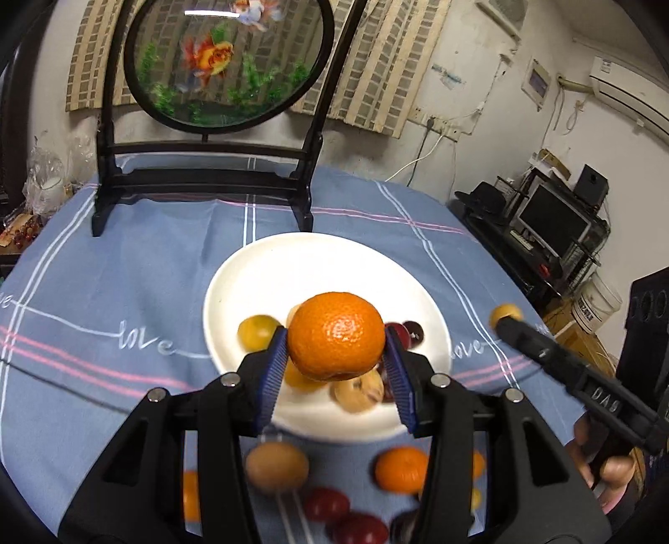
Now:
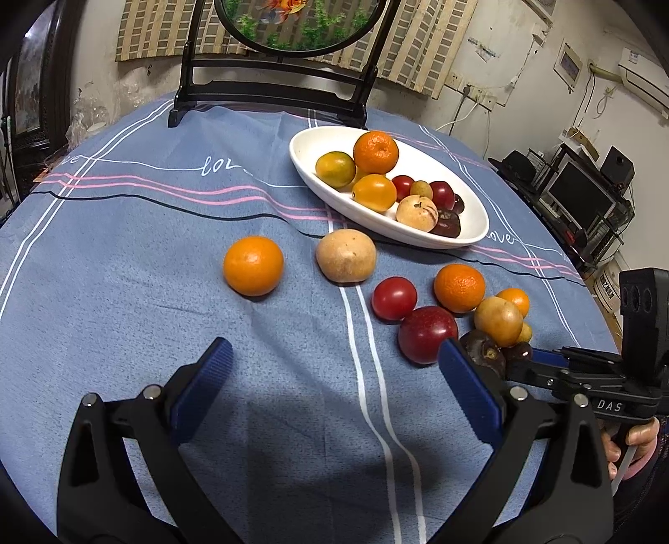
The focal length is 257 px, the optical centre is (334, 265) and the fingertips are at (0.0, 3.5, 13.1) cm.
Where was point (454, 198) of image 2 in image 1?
[411, 332]
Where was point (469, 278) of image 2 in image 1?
[411, 473]
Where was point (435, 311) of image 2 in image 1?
[368, 523]
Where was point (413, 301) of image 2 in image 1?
[346, 510]
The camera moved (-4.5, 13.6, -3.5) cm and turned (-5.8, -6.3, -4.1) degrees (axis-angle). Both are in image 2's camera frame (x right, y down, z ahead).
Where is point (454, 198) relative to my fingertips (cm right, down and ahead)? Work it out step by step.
Match in image 1: (411, 332)
Lens distortion: too large to triangulate
Depth by eye: about 27.0 cm
Right of the camera: about 14.1 cm
Down from the camera: about -7.8 cm
From the fingertips = (right, down, depth) - fingertips = (14.1, -7.8, 27.0) - (0.0, 3.5, 13.1) = (14.1, -11.3, 13.9) cm
Between the fingers? no
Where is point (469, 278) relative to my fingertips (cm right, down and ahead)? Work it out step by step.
Match in image 1: (411, 473)
Lens distortion: too large to triangulate
Depth by eye: about 18.5 cm
Right of the camera: about 10.8 cm
Down from the camera: about 1.0 cm
From the fingertips = (right, down, depth) - fingertips = (10.8, 1.0, 18.5) - (0.0, 3.5, 13.1) = (10.8, -2.5, 5.4) cm
Between the fingers? no
